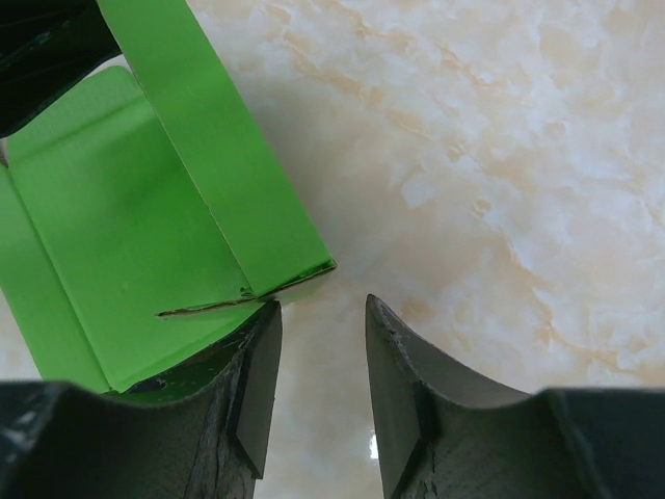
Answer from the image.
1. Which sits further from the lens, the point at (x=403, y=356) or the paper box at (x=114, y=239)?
the paper box at (x=114, y=239)
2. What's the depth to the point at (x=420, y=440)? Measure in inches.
2.5 inches
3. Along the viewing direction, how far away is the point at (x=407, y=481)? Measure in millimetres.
75 millimetres
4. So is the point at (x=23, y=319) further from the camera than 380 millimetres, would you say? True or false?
false
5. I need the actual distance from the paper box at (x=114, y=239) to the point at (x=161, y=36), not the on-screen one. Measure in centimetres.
9.2 centimetres
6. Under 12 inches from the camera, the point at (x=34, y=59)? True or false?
true
